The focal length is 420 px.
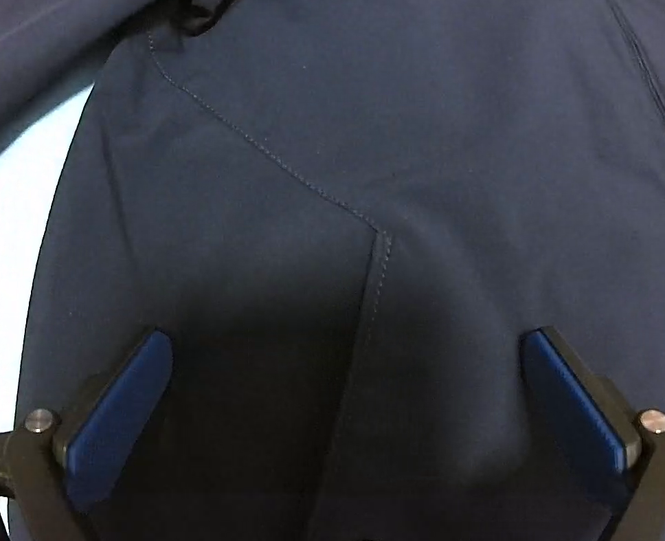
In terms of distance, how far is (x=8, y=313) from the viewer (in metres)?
0.10

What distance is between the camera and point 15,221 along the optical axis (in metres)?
0.11

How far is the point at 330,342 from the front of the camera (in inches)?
3.95

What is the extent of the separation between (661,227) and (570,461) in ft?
0.32

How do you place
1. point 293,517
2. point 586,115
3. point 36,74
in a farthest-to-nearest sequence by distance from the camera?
point 586,115
point 36,74
point 293,517

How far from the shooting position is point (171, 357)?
0.316 ft

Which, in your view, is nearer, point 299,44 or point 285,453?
point 285,453

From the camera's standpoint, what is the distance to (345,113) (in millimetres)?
122

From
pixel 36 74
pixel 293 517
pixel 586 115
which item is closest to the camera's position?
pixel 293 517

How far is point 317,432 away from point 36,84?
0.463 feet

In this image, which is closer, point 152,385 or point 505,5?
point 152,385

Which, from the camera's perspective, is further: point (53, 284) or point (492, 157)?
point (492, 157)

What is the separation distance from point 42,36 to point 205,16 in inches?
2.53

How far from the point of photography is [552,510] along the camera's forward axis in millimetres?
86

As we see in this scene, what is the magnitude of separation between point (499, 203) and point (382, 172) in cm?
3.6

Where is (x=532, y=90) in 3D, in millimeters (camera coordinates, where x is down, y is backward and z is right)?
(-64, -132, 73)

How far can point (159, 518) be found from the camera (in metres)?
0.08

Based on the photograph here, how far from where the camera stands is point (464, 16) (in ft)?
0.47

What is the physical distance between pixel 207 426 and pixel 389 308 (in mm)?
52

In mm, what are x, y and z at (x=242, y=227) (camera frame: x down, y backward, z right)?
(-11, -108, -23)

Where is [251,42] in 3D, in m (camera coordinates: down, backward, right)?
(-0.079, -0.130, -0.030)

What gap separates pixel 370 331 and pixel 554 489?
0.07 meters

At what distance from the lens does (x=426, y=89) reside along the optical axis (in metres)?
0.13
